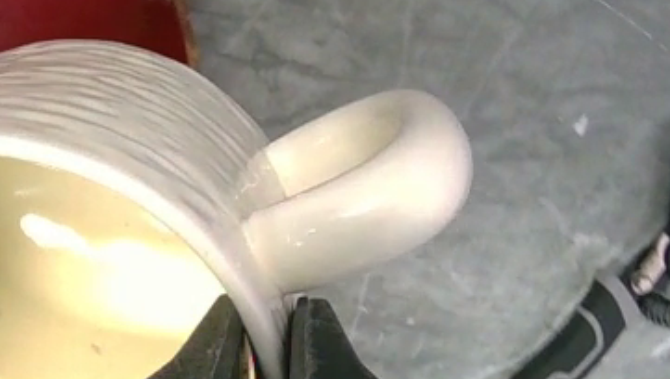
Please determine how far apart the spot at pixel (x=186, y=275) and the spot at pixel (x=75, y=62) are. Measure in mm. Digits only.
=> 52
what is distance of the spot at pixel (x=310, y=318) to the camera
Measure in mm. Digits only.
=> 126
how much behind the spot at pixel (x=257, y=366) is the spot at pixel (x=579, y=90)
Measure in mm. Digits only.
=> 149
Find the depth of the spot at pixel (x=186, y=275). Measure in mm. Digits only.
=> 177
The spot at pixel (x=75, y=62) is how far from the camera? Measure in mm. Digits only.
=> 156
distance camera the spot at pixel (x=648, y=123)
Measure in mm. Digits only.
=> 284
